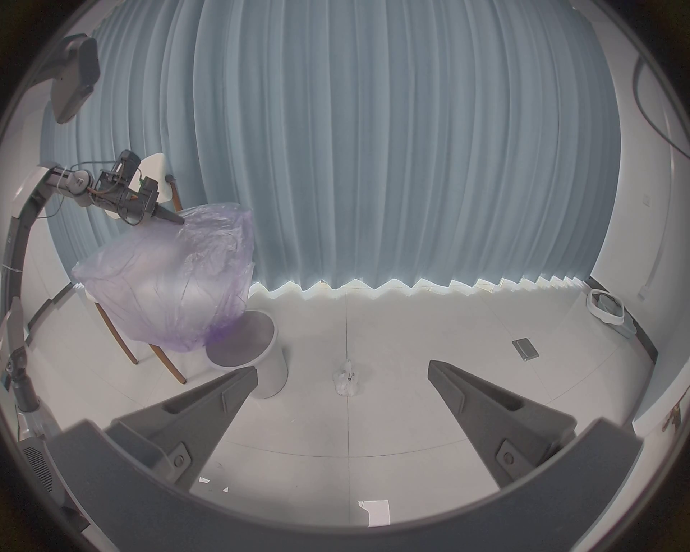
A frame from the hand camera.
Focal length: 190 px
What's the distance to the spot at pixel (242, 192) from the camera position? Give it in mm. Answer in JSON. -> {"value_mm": 722}
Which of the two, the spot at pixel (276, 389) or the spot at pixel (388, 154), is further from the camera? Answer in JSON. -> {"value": "spot at pixel (388, 154)"}
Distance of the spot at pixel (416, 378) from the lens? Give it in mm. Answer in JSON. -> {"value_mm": 576}
